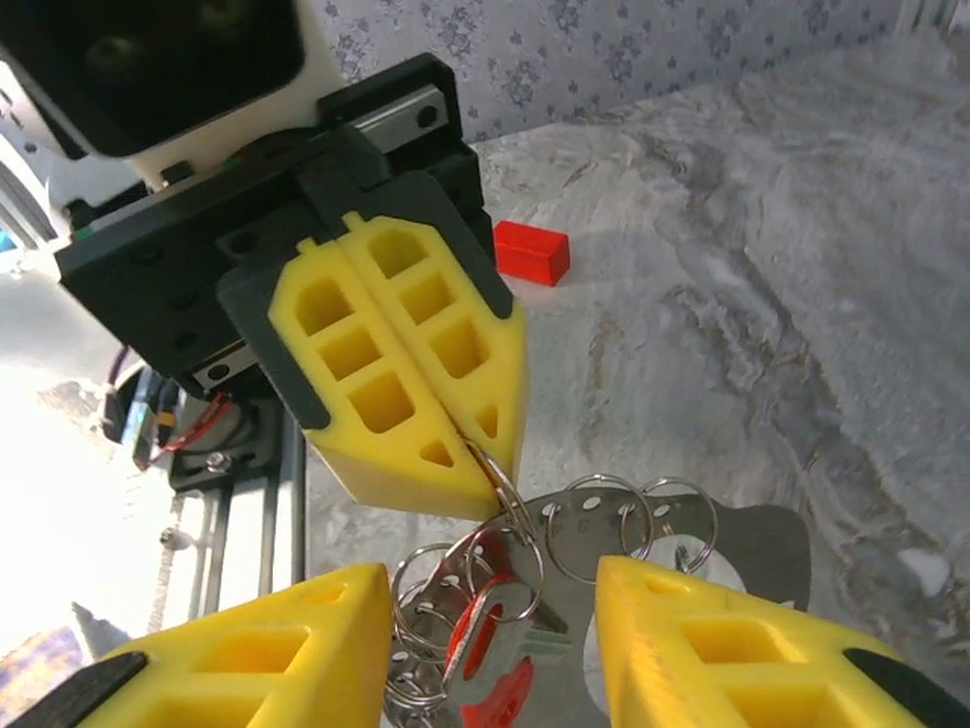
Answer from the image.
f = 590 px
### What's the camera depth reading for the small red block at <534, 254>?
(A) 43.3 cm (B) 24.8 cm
A

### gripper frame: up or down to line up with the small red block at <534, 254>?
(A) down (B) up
A

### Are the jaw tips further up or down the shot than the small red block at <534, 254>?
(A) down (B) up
A

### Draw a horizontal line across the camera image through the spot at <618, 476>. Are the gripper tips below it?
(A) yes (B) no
A

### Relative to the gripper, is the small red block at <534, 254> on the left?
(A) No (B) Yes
A

